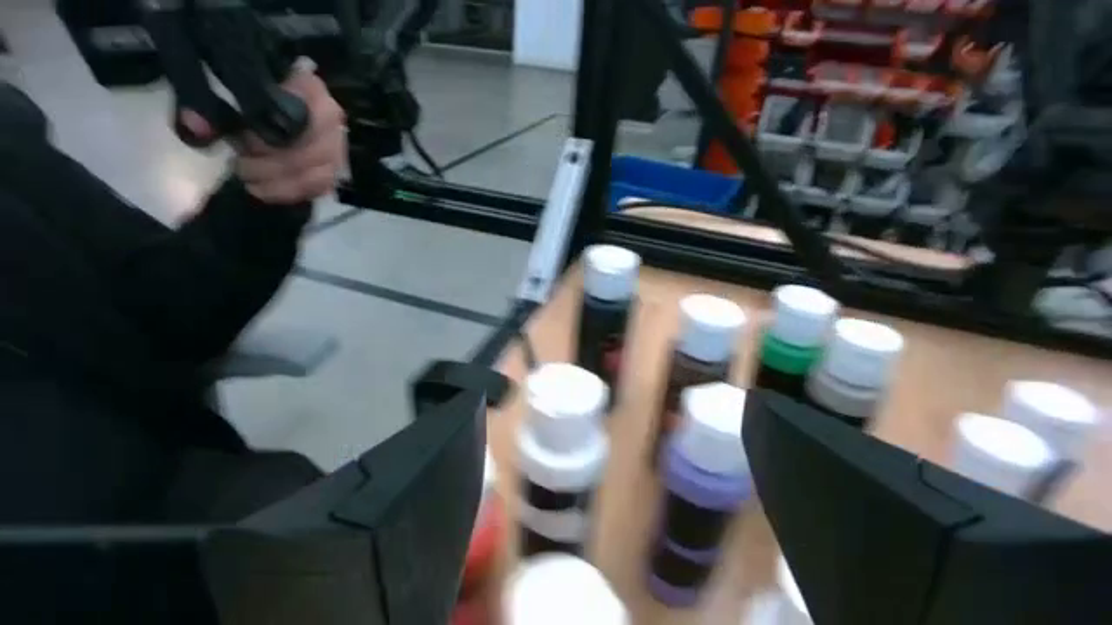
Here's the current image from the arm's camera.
- distance from camera to the small paint bottle at (562,433) (cm): 20.0
- true distance the small paint bottle at (562,433) to the white cap at (713,318) (cm): 9.8
- breadth of the white cap at (713,318) (cm): 2.7
